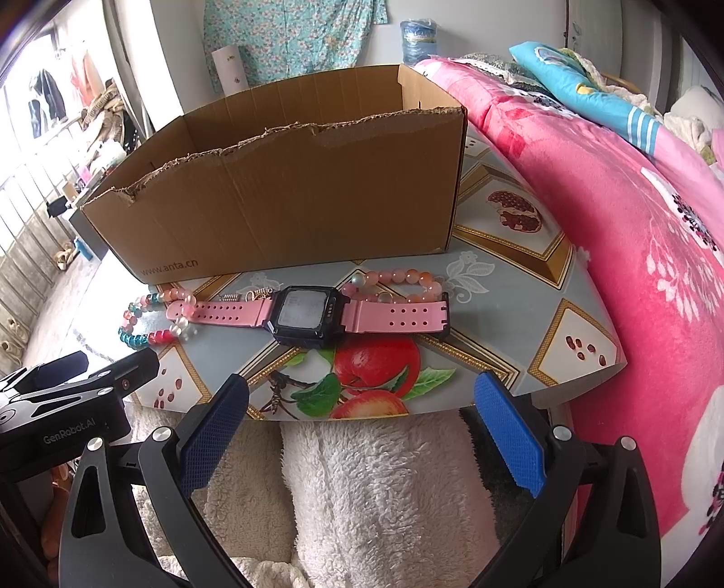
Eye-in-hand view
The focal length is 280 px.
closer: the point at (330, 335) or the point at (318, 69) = point at (330, 335)
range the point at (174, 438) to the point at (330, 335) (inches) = 4.3
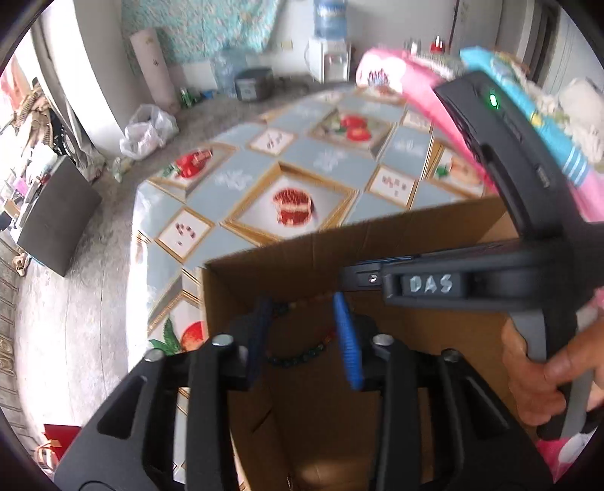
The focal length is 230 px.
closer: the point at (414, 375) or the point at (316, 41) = point at (414, 375)
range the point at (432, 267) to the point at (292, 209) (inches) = 9.1
